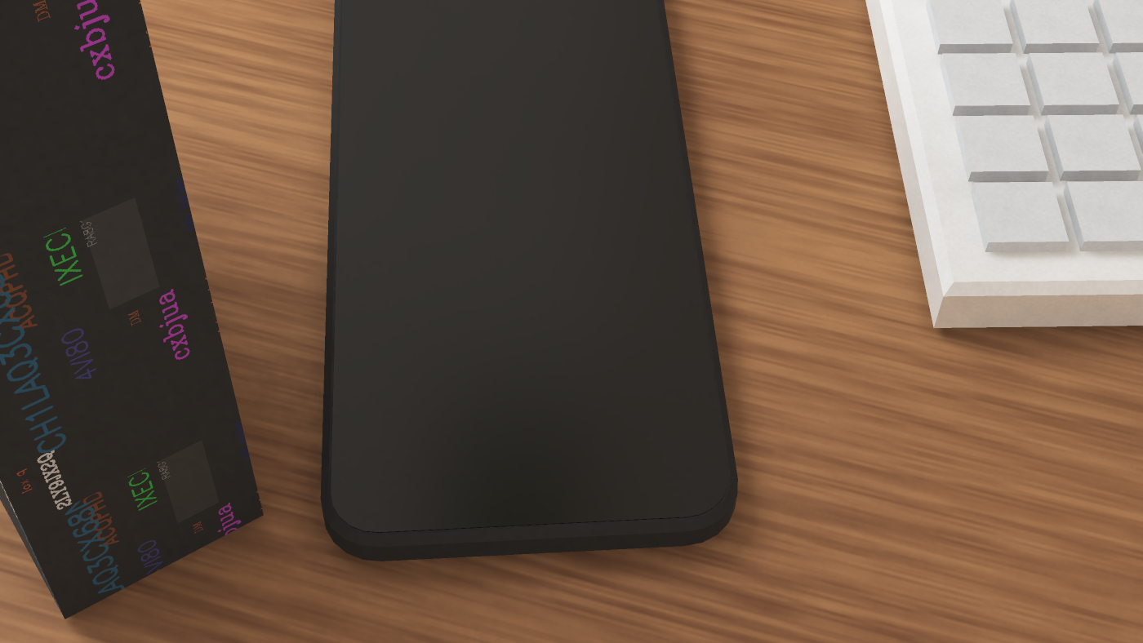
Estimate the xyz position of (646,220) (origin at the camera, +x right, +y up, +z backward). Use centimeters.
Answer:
(1.5, 2.1, -34.0)

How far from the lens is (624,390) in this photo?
31.4cm

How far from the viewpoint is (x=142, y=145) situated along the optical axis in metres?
0.23

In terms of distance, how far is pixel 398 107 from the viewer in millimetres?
359

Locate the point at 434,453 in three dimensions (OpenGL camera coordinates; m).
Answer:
(-0.025, -0.024, -0.304)

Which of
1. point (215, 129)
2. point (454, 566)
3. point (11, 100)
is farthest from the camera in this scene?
point (215, 129)

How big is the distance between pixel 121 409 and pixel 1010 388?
0.17 metres

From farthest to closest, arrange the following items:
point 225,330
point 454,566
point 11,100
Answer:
point 225,330 > point 454,566 > point 11,100

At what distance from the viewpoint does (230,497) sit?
29.4 centimetres

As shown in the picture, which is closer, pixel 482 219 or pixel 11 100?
pixel 11 100

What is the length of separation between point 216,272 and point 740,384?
4.28 inches

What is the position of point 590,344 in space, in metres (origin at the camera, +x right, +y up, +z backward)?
(0.004, -0.004, -0.320)

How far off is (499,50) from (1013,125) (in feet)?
0.37

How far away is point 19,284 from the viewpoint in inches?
9.02

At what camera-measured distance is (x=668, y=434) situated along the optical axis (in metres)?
0.31

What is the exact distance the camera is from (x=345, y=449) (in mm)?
304

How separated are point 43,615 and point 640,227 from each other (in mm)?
136

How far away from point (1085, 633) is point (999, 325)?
67 mm

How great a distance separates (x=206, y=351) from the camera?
262 mm

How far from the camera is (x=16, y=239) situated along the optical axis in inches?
8.79

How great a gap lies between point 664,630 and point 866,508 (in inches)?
1.81

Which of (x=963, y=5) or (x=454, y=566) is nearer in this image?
(x=454, y=566)

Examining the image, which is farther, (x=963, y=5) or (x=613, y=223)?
(x=963, y=5)
